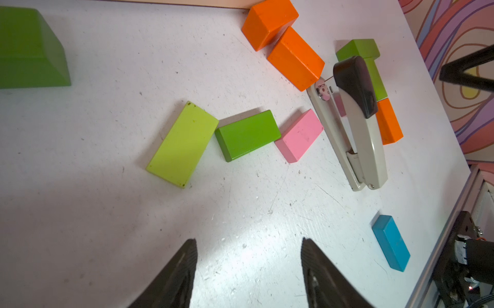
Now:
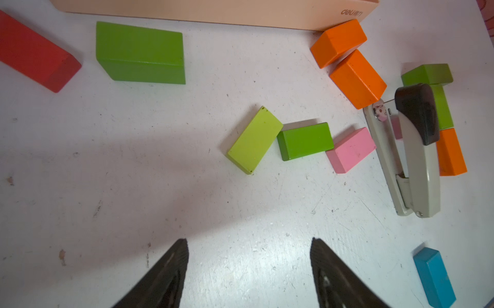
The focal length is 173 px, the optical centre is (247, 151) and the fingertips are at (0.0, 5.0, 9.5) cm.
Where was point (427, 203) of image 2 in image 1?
[376, 174]
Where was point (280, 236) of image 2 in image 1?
[235, 250]
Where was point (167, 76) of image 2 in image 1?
[32, 76]
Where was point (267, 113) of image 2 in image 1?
[195, 110]
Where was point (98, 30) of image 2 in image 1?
out of view
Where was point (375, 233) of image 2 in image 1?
[335, 215]
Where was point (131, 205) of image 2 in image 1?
out of view
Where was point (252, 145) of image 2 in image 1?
[181, 152]
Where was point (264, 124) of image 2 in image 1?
[194, 124]
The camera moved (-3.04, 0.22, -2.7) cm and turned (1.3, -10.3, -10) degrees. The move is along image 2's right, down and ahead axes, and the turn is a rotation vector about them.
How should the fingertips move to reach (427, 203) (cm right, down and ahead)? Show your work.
Same point in image 1: (376, 174)
Lens distortion: small
Corrected for the turn = (376, 174) rotated by (-1.3, 10.3, 10) degrees = (425, 211)
Parallax in y = 211 - 203 = 8 px, too small to triangulate
Estimated depth: about 19.8 cm
Right of the camera: about 20.6 cm
Down from the camera: about 5.6 cm
Offset = (right, down, depth) - fingertips = (20.6, 5.6, 19.8) - (0.0, 5.0, 9.5) = (20.6, 0.6, 10.3) cm
Would closing now pinch that exact spot? no
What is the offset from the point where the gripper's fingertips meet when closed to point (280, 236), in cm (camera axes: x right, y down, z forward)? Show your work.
Same point in image 1: (235, 250)
Lens distortion: small
Corrected for the turn = (235, 250) rotated by (-1.3, 10.3, 10) degrees = (249, 254)
Parallax in x = 249 - 280 = -31 px
Pixels from centre = 249 - 247 = 2 px
Depth = (focal length * move right - pixels from centre * move ahead) / parallax = (173 * (-3.04) - 2 * (-2.7)) / (-31) = (-525.92 - (-5.4)) / (-31) = -520.52 / (-31) = 16.8 cm
Right of the camera: about 3.1 cm
Down from the camera: about 7.7 cm
Offset = (right, down, depth) - fingertips = (3.1, 7.7, 16.8) - (0.0, 5.0, 9.5) = (3.1, 2.7, 7.3) cm
Would closing now pinch that exact spot? no
